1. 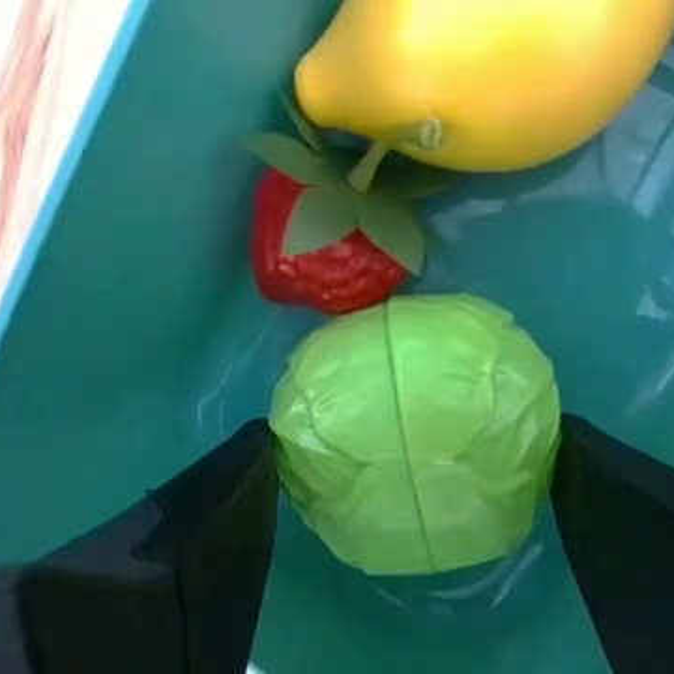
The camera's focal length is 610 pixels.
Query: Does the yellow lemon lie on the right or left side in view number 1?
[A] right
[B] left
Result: A
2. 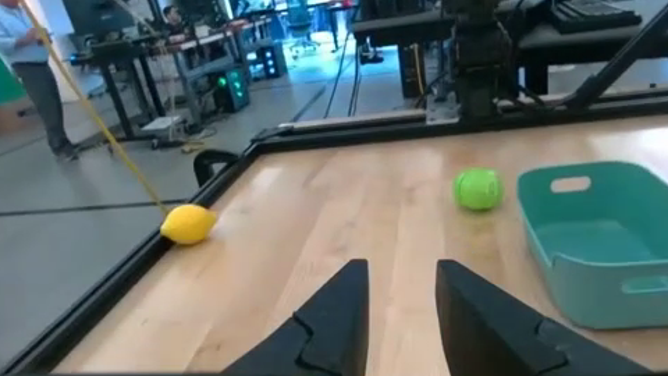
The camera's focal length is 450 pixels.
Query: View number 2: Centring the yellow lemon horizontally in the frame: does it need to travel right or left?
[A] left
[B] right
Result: B
